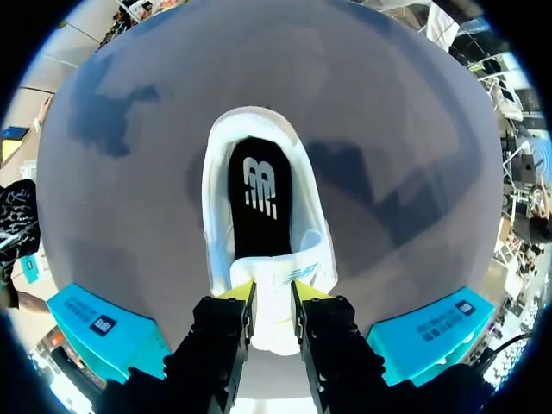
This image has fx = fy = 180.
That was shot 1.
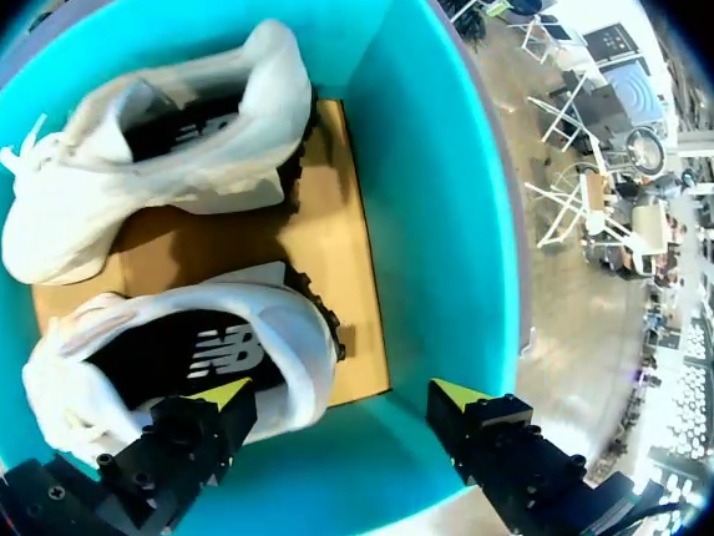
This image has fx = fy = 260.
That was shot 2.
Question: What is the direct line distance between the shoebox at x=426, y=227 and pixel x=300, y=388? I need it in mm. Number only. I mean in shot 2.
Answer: 105

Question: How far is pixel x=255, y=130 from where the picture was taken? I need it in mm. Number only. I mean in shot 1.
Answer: 93

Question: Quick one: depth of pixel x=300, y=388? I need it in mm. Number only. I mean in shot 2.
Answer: 84

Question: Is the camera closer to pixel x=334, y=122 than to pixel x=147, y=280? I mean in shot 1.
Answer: Yes.

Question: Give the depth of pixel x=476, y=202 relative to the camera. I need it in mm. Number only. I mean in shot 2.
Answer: 103

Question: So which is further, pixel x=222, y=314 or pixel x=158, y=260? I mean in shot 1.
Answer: pixel x=158, y=260

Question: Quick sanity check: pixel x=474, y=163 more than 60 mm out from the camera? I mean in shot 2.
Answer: Yes.

